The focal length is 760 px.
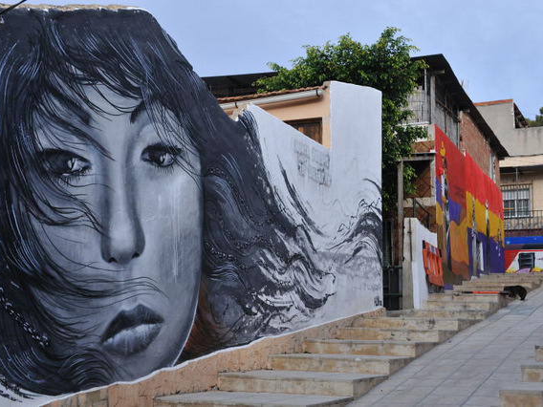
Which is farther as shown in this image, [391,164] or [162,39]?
[391,164]

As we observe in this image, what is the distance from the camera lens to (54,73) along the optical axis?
6813mm

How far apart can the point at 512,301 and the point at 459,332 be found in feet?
16.1

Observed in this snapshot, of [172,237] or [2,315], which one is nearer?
[2,315]

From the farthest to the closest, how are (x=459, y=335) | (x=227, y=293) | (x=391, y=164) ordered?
1. (x=391, y=164)
2. (x=459, y=335)
3. (x=227, y=293)

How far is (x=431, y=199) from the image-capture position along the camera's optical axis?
18140 mm

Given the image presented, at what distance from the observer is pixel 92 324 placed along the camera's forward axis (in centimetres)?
695

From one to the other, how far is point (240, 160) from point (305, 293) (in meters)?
2.54

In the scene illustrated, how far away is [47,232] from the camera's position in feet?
21.5

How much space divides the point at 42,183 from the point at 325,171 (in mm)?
6280

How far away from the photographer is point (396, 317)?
44.0 ft

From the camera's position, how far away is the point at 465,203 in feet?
71.9

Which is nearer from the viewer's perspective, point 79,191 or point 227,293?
point 79,191

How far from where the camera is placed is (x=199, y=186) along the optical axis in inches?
343

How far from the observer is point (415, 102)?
66.1 feet

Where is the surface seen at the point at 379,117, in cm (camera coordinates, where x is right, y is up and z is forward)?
(204, 162, 1445)

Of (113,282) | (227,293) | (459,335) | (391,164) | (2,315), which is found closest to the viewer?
(2,315)

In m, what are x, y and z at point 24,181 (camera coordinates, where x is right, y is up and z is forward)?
(-2.07, 0.19, 6.38)

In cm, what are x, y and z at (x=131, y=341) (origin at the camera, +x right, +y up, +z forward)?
(-137, -135, 744)

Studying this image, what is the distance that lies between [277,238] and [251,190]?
91 cm

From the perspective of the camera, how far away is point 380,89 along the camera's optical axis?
17775 mm

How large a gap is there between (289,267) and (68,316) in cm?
450

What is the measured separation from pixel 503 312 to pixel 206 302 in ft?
26.4
